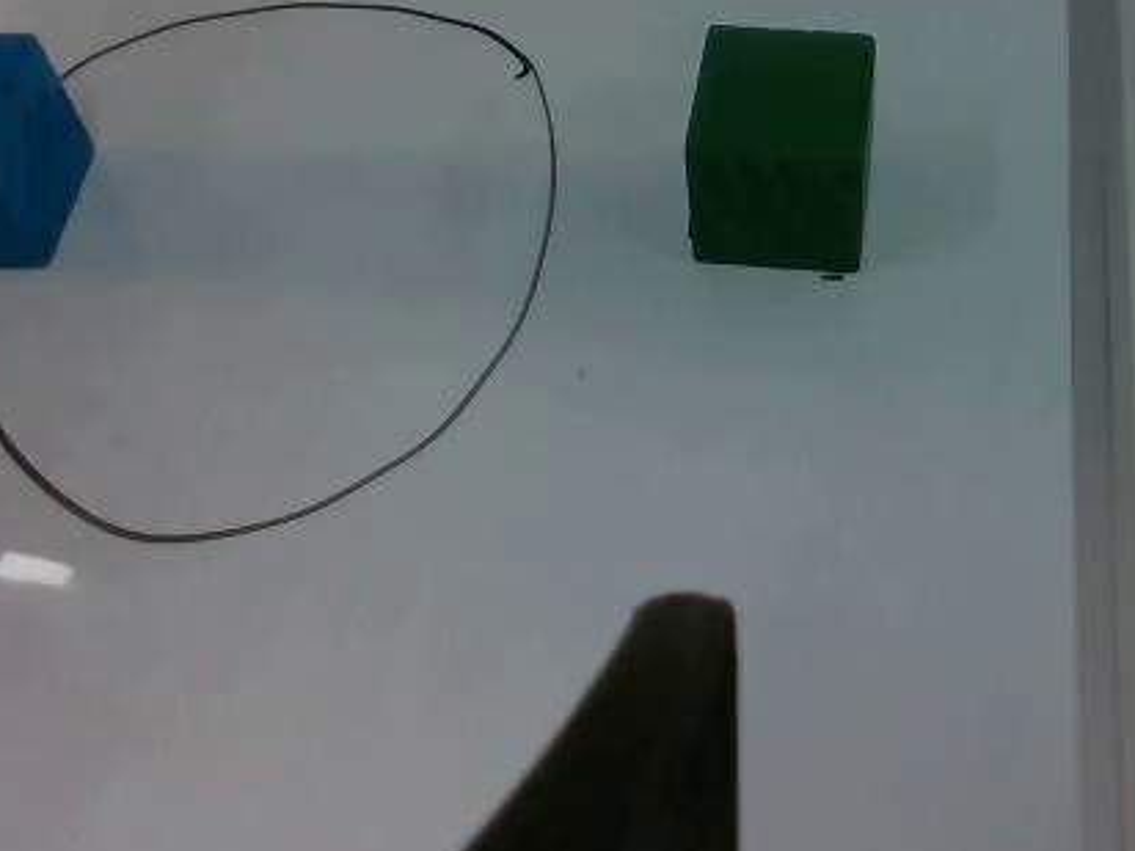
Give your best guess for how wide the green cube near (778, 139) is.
About 1.9 inches

